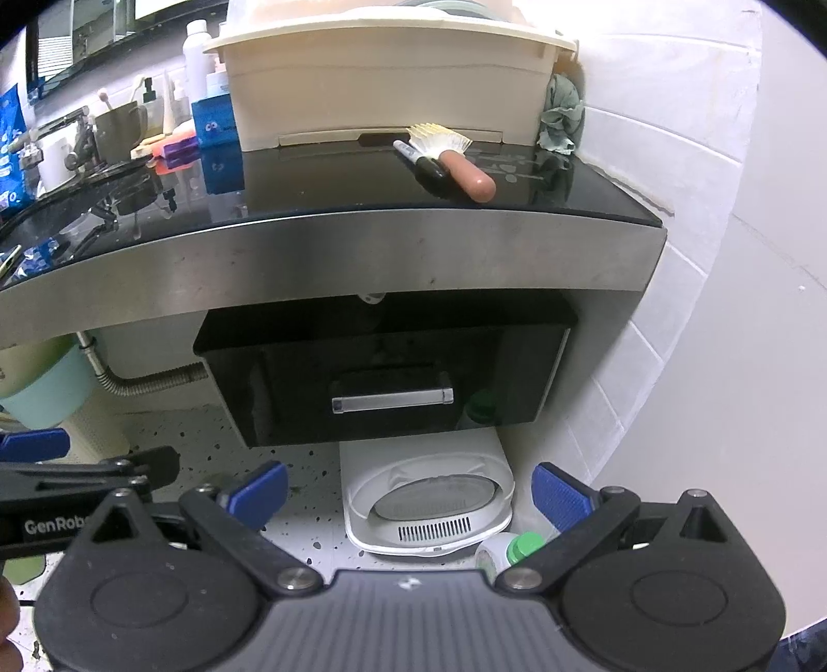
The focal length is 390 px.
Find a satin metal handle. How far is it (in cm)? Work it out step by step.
Location: (393, 399)
Endpoints: (332, 405), (453, 394)
Apparent size = sqrt((453 - 332)^2 + (405 - 394)^2) = 121 px
Actual size ≈ 14.3 cm
Depth = focal length * actual size / apparent size = 390 * 14.3 / 121 = 46.1 cm
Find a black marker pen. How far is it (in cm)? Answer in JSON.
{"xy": [422, 160], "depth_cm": 28.7}
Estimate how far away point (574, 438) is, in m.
0.496
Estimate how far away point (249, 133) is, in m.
0.359
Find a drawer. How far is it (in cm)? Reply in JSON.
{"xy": [393, 372], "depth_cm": 45.6}
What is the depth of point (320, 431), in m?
0.517
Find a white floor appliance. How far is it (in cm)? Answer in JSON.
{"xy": [429, 507], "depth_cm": 68.7}
